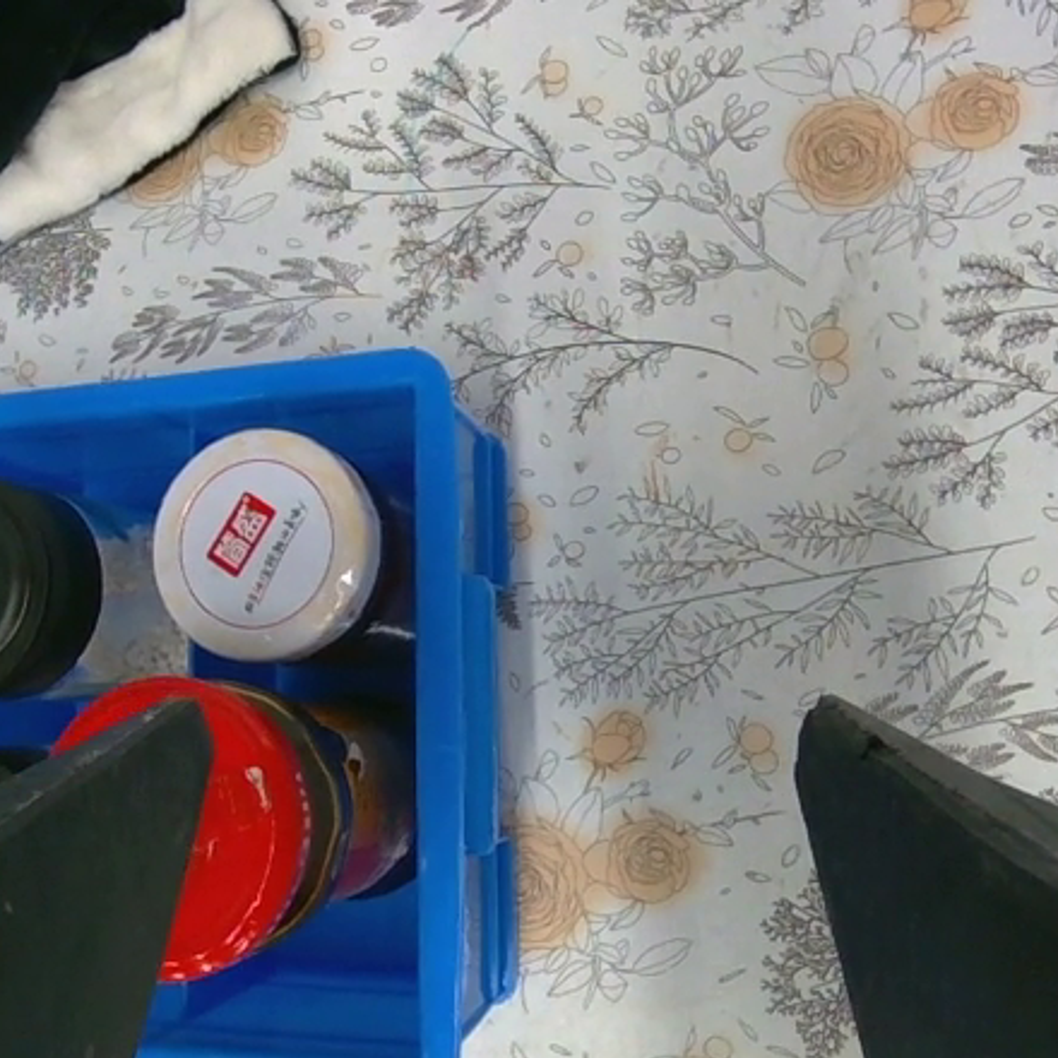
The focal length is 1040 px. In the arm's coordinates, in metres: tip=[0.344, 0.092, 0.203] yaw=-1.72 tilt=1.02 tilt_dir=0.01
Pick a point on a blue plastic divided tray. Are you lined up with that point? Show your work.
Blue plastic divided tray: pixel (333, 1023)
Where the gripper would land if it went straight down: (660, 717)
Offset right in the picture ≈ -0.093 m
Offset up in the picture ≈ -0.090 m
Picture right, in the arm's axes = (cos(yaw), sin(yaw)) = (cos(-1.72), sin(-1.72)) = (-0.149, -0.989)
Picture up, in the arm's axes = (-sin(yaw), cos(yaw)) = (0.989, -0.149)
Move = offset right × picture right + offset up × picture up = -0.093 × (-0.149, -0.989) + (-0.090) × (0.989, -0.149) = (-0.075, 0.105) m
Goal = tip + move = (0.344, 0.092) + (-0.075, 0.105) = (0.269, 0.197) m
Length of the move = √((-0.075)² + 0.105²) = 0.129 m
Lined up (within 0.02 m)? 0.129 ≥ 0.02, so no
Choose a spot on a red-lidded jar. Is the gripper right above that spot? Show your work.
Red-lidded jar: pixel (304, 828)
Where the gripper would land if it went straight down: (660, 717)
Offset right in the picture ≈ -0.062 m
Offset up in the picture ≈ -0.024 m
Picture right, in the arm's axes = (cos(yaw), sin(yaw)) = (cos(-1.72), sin(-1.72)) = (-0.149, -0.989)
Picture up, in the arm's axes = (-sin(yaw), cos(yaw)) = (0.989, -0.149)
Move = offset right × picture right + offset up × picture up = -0.062 × (-0.149, -0.989) + (-0.024) × (0.989, -0.149) = (-0.014, 0.065) m
Goal = tip + move = (0.344, 0.092) + (-0.014, 0.065) = (0.330, 0.157) m
Length of the move = √((-0.014)² + 0.065²) = 0.066 m
Lined up (within 0.02 m)? 0.066 ≥ 0.02, so no
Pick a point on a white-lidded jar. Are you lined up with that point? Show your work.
White-lidded jar: pixel (284, 571)
Where the gripper would land if it went straight down: (660, 717)
Offset right in the picture ≈ -0.083 m
Offset up in the picture ≈ 0.038 m
Picture right, in the arm's axes = (cos(yaw), sin(yaw)) = (cos(-1.72), sin(-1.72)) = (-0.149, -0.989)
Picture up, in the arm's axes = (-sin(yaw), cos(yaw)) = (0.989, -0.149)
Move = offset right × picture right + offset up × picture up = -0.083 × (-0.149, -0.989) + 0.038 × (0.989, -0.149) = (0.050, 0.076) m
Goal = tip + move = (0.344, 0.092) + (0.050, 0.076) = (0.394, 0.168) m
Length of the move = √(0.050² + 0.076²) = 0.091 m
Lined up (within 0.02 m)? 0.091 ≥ 0.02, so no
